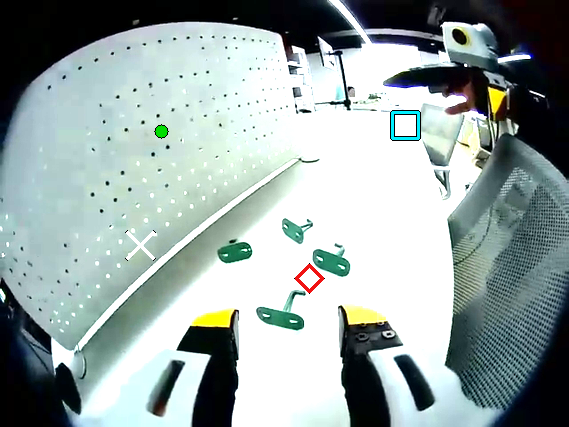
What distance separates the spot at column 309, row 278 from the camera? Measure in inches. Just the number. 7.6
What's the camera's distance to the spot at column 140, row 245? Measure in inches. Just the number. 8.3
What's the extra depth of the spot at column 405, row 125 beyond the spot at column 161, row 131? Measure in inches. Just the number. 24.9
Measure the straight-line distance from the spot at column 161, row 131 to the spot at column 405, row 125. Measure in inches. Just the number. 45.4
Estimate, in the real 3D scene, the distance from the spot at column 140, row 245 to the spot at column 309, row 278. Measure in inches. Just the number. 9.4
